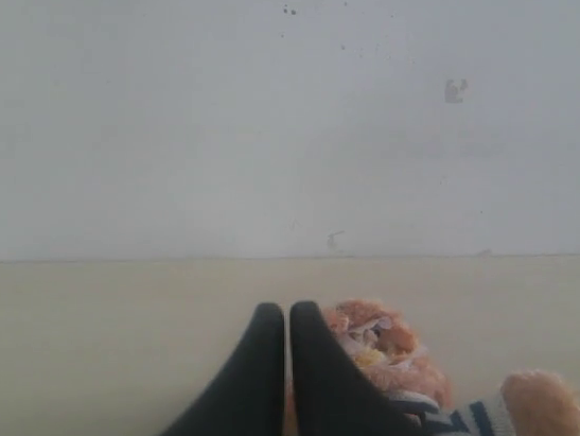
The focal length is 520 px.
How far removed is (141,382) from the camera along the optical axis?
18.66 inches

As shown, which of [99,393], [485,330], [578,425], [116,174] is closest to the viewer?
[578,425]

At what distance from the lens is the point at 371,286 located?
0.660 m

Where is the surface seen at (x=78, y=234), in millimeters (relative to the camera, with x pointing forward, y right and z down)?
(676, -272, 22)

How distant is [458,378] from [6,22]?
1.949ft

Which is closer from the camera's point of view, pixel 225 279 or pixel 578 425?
pixel 578 425

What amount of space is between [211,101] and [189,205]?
139 millimetres

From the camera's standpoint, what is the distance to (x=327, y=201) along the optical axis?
27.41 inches

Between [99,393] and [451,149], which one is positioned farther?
[451,149]

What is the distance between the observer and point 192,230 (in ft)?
2.267

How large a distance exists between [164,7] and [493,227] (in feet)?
1.702

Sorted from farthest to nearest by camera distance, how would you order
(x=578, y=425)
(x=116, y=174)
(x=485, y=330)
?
(x=116, y=174)
(x=485, y=330)
(x=578, y=425)

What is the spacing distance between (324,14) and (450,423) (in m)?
0.457

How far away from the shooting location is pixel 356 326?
40.0 cm

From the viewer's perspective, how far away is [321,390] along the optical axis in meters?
0.080

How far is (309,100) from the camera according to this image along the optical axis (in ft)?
2.095

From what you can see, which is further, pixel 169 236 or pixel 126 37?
pixel 169 236

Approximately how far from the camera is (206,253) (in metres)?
0.707

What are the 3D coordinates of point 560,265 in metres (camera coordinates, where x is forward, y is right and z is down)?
(0.744, 0.378, 0.066)

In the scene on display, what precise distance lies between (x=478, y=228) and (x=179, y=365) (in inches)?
18.06

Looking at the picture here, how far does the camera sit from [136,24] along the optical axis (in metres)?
0.582

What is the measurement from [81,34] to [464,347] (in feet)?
1.751

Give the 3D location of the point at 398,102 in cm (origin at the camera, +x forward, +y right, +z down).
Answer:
(65.2, 13.5, -14.5)
